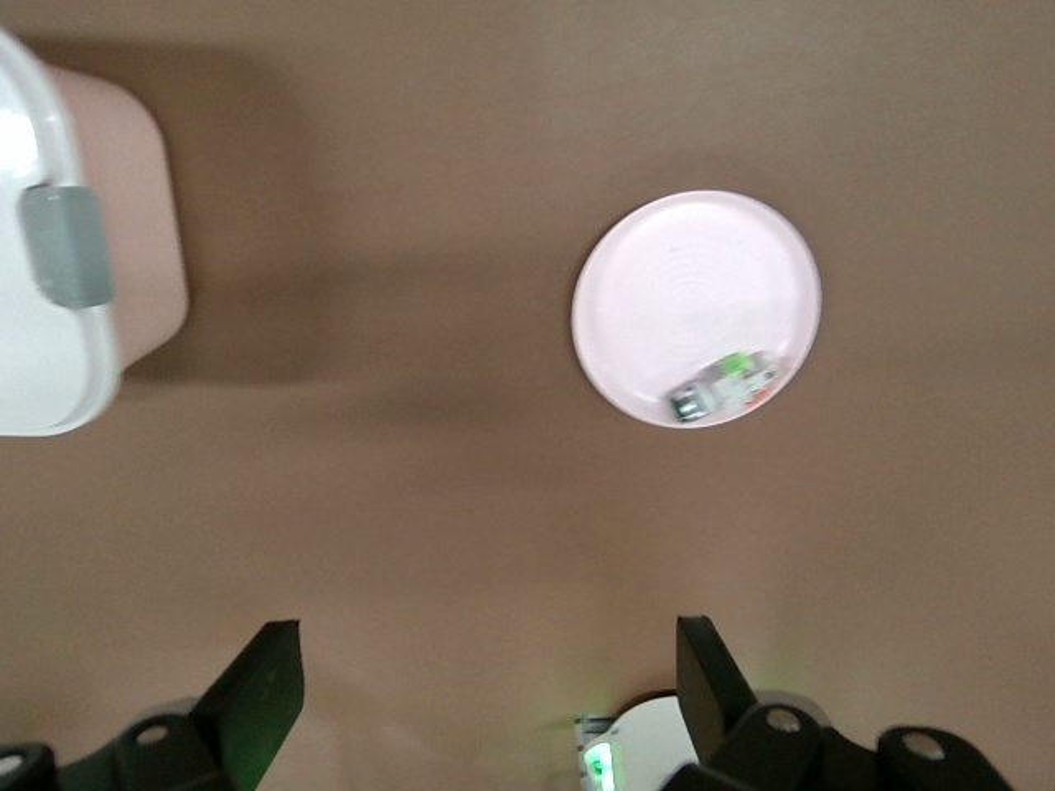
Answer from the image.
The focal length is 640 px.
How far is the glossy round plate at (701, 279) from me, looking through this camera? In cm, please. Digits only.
49.1
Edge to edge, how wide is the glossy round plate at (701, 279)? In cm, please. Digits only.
18.7
